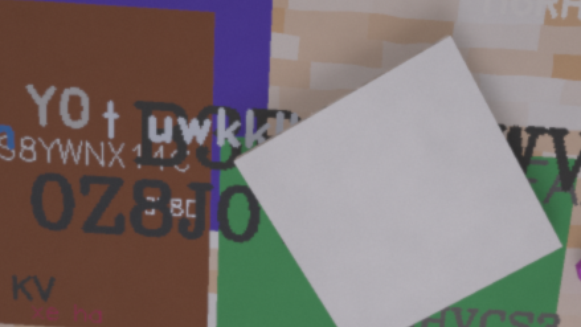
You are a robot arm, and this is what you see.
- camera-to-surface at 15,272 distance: 25.2 cm
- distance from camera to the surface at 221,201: 24.0 cm
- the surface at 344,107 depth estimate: 22.2 cm
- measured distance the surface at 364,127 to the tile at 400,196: 2.8 cm
